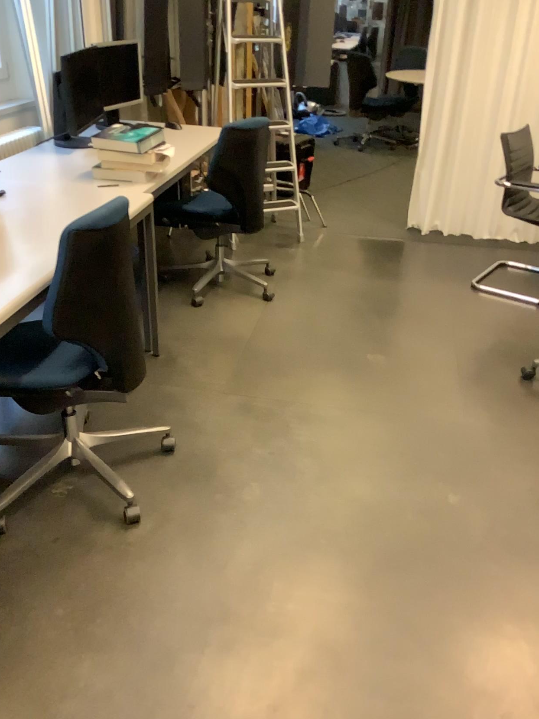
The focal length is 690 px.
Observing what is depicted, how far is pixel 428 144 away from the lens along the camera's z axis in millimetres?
4646

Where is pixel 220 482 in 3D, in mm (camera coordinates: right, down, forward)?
(-167, 415, 2330)

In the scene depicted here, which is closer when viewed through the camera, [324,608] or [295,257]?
[324,608]

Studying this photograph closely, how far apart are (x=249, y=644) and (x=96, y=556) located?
540 millimetres

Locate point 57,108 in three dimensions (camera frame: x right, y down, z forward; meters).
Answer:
(-1.22, -1.45, 4.00)

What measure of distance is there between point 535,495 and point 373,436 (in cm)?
61

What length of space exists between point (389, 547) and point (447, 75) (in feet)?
11.4

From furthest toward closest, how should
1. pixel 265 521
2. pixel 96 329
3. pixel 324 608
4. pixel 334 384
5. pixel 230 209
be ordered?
pixel 230 209 → pixel 334 384 → pixel 265 521 → pixel 96 329 → pixel 324 608

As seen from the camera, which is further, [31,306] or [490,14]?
[490,14]

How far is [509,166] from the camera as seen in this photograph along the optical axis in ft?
13.7

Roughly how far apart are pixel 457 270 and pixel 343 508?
247 centimetres

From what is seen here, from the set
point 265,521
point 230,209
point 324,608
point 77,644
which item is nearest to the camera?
point 77,644

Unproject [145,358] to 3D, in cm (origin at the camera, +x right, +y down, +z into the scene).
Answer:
(-55, 0, 305)

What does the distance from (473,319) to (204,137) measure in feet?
5.59

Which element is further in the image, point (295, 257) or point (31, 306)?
point (295, 257)

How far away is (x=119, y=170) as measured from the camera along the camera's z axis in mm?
2997

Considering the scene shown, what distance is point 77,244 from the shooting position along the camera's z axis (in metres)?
1.80

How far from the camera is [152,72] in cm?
420

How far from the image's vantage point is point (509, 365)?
316cm

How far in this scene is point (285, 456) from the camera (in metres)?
2.48

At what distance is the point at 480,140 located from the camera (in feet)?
15.0

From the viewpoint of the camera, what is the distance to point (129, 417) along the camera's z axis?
265 centimetres

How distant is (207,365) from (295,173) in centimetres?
237
